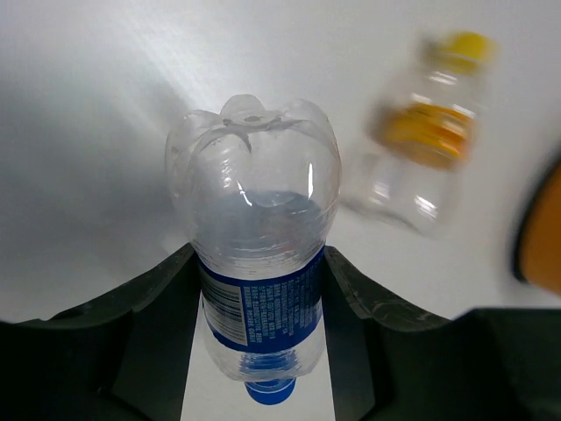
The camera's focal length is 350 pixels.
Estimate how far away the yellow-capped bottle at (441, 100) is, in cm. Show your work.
Actual size ≈ 14.0 cm
Edge pixels: (392, 219), (470, 33)
Size in pixels = √((470 − 392)² + (219 − 33)²) = 202 px
Depth = focal length × actual size / size in pixels = 350 × 14.0 / 202 = 24.3 cm
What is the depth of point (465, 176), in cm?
33.6
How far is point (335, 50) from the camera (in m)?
0.222
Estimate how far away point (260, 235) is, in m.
0.111
